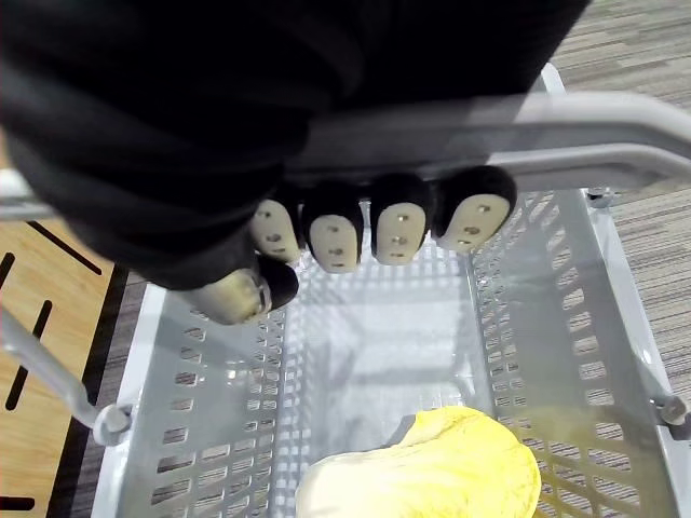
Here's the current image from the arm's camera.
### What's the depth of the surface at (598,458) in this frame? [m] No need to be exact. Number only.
0.17

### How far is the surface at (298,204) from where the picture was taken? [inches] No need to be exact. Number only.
4

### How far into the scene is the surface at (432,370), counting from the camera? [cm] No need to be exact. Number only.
33

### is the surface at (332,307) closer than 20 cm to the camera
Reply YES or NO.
NO.

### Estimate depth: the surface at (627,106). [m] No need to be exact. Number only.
0.07

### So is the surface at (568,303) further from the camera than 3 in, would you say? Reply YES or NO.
YES.

